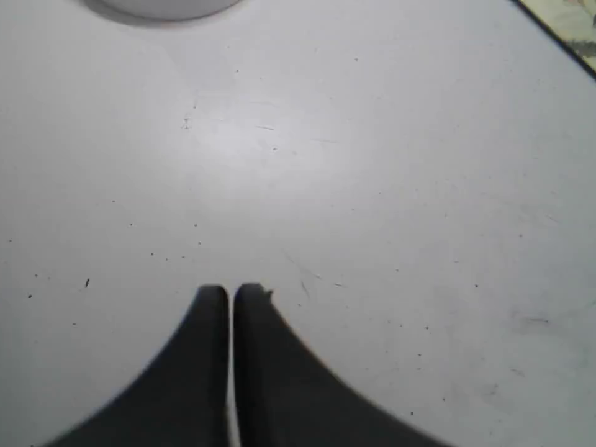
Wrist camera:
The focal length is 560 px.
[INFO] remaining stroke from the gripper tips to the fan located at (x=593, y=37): 25.8 centimetres
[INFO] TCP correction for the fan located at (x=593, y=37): right 23.3 centimetres, then up 3.9 centimetres
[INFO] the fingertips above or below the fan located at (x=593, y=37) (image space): below
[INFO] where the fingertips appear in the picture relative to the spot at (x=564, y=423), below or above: above
